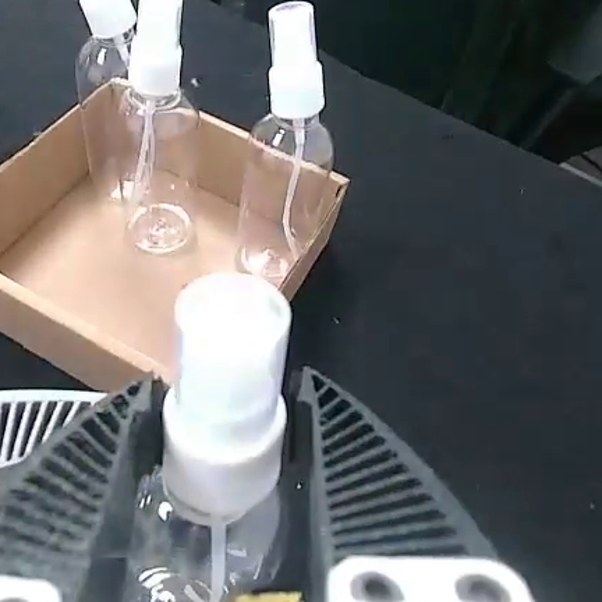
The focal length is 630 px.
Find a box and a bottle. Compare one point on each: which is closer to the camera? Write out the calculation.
Box: pixel (29, 254), depth: about 33.4 cm
Bottle: pixel (283, 202), depth: about 28.8 cm
Compare the depths: 28.8 < 33.4
Closer to the camera: bottle
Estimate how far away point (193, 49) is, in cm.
44.1
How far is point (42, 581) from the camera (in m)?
0.075
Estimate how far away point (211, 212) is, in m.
0.360
